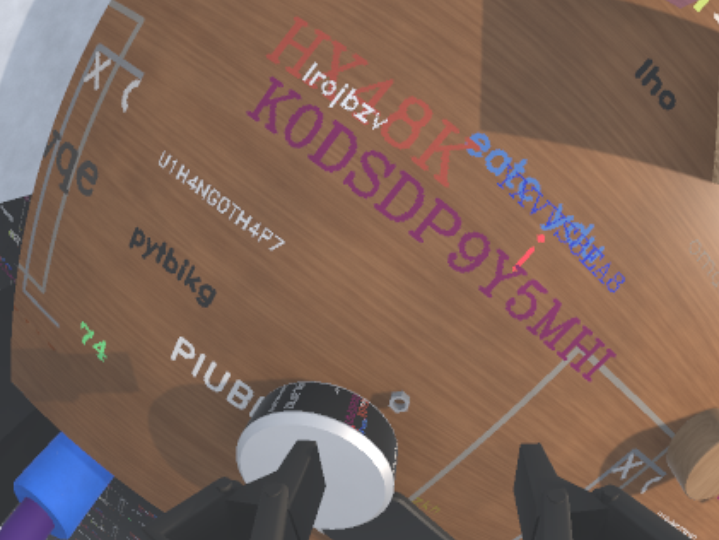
Estimate how far from the lens the nut @ (397, 405) is. No need to be exact.
Answer: 201 millimeters
What's the z-distance of the can @ (342, 446) from the camera? No need to be exact.
Answer: 174 millimeters
Please report the distance between the lens and the point at (282, 328). No need to be exact.
Answer: 201 millimeters
